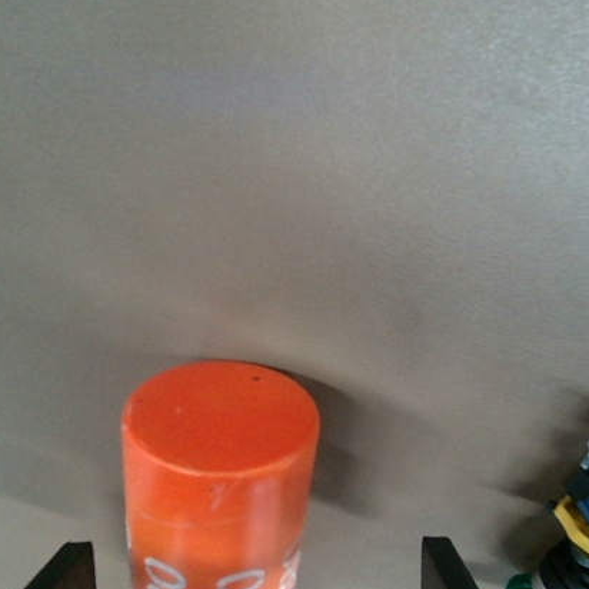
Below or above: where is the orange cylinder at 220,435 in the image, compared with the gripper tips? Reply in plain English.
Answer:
The orange cylinder at 220,435 appears above the gripper tips in the image.
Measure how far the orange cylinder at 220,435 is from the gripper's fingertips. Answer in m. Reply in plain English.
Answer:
Measured at the fingertips, my distance to the orange cylinder at 220,435 is 0.058 m.
